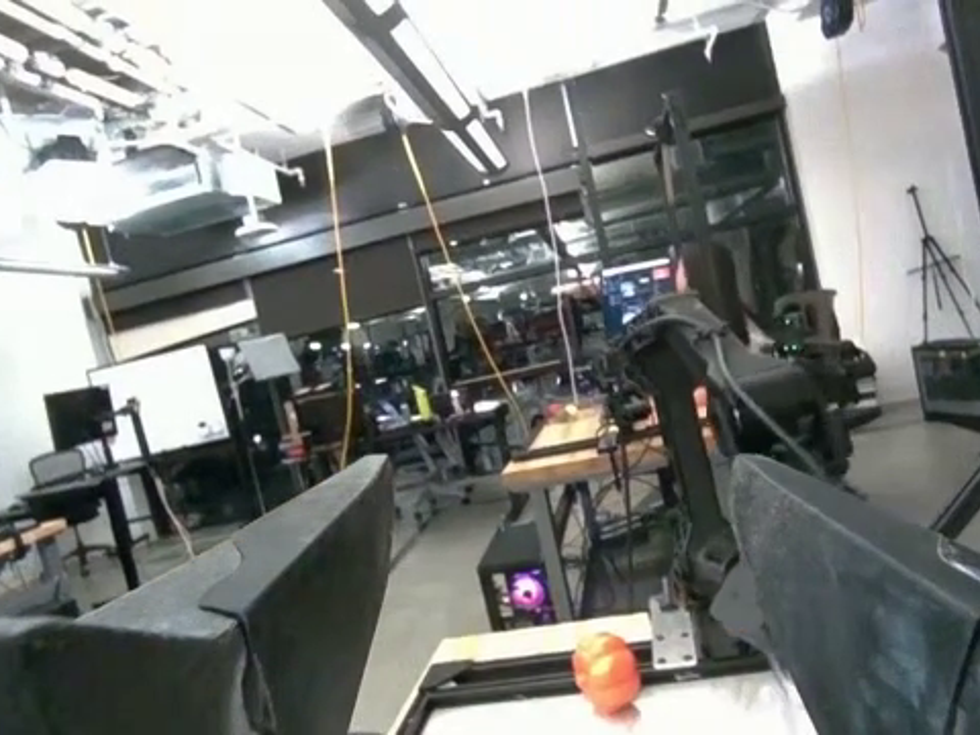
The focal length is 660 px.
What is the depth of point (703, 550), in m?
0.73
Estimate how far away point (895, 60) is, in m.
4.61
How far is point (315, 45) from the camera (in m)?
3.51
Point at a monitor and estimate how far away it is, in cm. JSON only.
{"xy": [78, 409], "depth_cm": 344.4}
